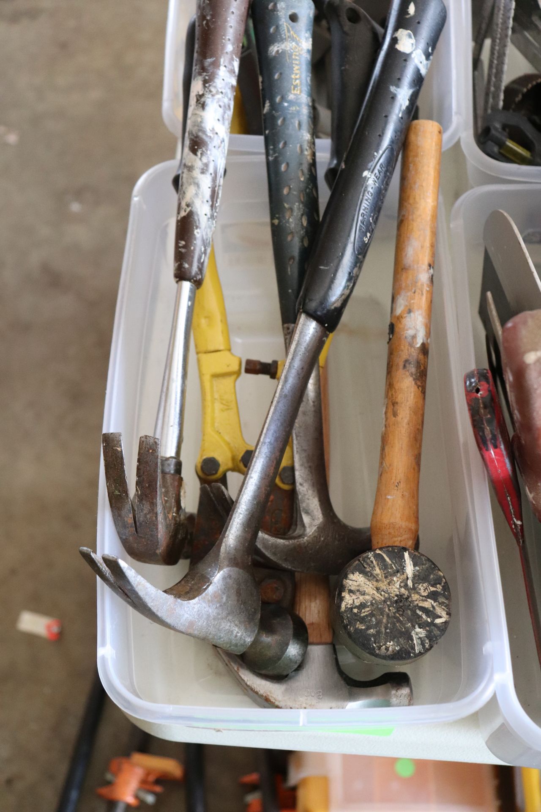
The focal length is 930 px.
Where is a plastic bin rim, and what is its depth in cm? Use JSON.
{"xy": [285, 714], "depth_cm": 54.3}
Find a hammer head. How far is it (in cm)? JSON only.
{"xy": [320, 684], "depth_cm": 57.9}
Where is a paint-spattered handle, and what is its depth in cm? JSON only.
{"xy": [409, 342], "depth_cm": 60.9}
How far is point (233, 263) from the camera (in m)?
0.793
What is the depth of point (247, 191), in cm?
76.0
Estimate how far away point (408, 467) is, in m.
0.589
